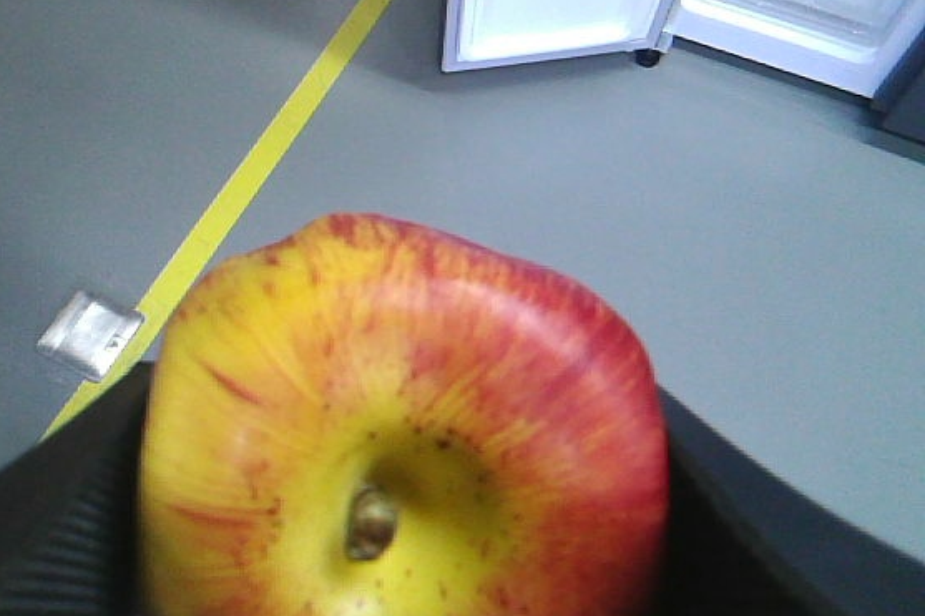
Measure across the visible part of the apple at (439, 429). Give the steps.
Real span ≈ 6.2 cm
Edge pixels: (145, 429), (663, 429)
Apparent span = 663 - 145 = 518 px
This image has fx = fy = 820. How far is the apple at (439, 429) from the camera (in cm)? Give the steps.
Depth = focal length × real span / apparent span = 820 × 6.2 / 518 = 9.8 cm
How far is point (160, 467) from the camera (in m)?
0.095
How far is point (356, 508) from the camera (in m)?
0.103
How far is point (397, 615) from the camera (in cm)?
9.9
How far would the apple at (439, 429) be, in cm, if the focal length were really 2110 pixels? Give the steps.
Depth = focal length × real span / apparent span = 2110 × 6.2 / 518 = 25.3 cm
